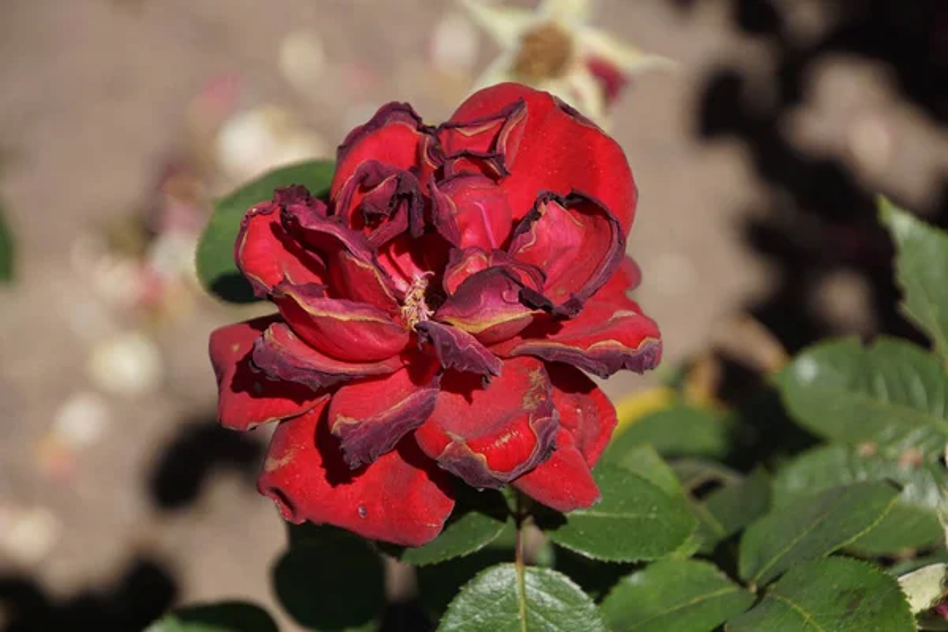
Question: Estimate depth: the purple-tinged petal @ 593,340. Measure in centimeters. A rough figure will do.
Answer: approximately 28 centimeters

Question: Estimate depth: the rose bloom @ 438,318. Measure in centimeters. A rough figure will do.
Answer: approximately 28 centimeters

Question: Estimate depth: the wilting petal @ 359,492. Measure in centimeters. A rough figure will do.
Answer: approximately 28 centimeters

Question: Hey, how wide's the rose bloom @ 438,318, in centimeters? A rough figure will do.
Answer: approximately 9 centimeters

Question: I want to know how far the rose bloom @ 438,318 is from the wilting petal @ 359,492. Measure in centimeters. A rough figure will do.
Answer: approximately 4 centimeters

